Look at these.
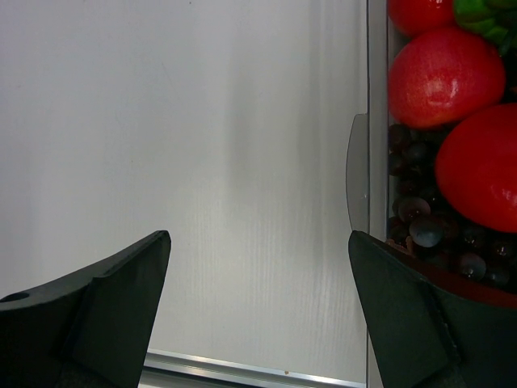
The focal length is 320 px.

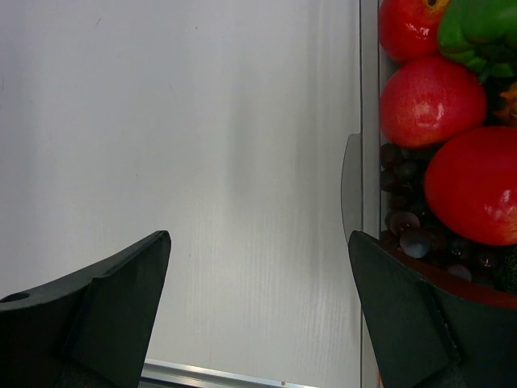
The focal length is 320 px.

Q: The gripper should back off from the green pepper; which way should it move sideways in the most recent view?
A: left
